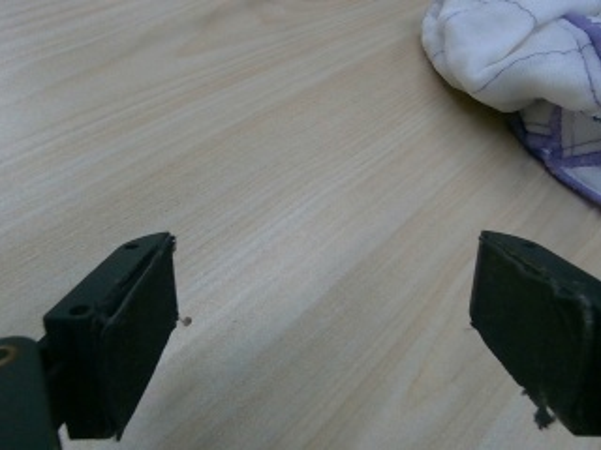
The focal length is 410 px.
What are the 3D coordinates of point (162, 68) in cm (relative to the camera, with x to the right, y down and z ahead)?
(-6.5, -7.4, 19.0)

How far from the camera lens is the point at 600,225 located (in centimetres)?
18.4

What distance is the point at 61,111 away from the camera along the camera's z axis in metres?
0.17

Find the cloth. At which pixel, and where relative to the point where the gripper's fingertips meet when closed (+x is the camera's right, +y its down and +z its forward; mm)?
(553, 85), offset (98, -66, 57)

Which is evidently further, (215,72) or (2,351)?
(215,72)

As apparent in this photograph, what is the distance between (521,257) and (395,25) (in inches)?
8.16

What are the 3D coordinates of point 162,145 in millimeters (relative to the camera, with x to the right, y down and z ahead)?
(-56, -33, 166)

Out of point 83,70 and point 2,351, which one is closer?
point 2,351

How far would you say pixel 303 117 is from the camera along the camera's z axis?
0.19 metres

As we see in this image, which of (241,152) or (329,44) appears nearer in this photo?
(241,152)

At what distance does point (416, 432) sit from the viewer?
0.12m

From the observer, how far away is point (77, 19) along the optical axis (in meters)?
0.20

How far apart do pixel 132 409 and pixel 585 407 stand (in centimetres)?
7.7

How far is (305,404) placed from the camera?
0.12 metres

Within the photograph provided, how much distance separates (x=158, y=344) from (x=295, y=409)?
53 mm

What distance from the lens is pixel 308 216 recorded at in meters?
0.16

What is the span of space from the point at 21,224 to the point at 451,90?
208 mm

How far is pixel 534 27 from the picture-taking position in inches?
7.13
